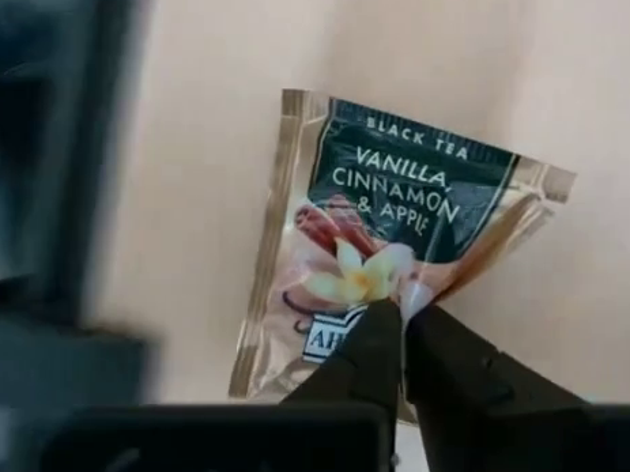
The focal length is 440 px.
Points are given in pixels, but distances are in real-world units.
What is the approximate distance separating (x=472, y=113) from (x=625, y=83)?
0.037 m

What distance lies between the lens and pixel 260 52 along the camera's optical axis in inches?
4.20

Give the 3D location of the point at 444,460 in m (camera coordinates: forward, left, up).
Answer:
(0.073, -0.022, -0.039)

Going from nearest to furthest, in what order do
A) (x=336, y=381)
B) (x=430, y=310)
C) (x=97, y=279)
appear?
1. (x=336, y=381)
2. (x=430, y=310)
3. (x=97, y=279)

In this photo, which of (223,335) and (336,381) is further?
(223,335)

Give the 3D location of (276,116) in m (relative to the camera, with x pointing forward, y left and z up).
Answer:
(0.106, 0.009, 0.029)

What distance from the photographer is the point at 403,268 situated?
0.336ft

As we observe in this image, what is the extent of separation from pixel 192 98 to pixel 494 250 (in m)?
0.081

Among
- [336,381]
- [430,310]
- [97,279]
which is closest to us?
[336,381]

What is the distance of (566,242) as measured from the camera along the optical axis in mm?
102

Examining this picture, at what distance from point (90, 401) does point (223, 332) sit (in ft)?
0.126

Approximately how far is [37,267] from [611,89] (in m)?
0.148

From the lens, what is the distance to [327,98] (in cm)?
10.4

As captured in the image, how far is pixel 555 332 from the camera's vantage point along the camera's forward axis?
0.103m

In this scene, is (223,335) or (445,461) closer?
(445,461)

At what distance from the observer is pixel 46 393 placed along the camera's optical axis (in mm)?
117

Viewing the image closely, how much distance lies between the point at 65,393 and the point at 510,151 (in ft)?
0.409

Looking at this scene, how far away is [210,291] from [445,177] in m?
0.063

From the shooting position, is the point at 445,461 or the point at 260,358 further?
the point at 260,358

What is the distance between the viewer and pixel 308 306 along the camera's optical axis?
10.6cm

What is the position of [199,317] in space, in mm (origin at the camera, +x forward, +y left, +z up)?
(112, 28, -20)

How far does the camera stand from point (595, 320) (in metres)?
0.102

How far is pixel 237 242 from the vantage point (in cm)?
11.0
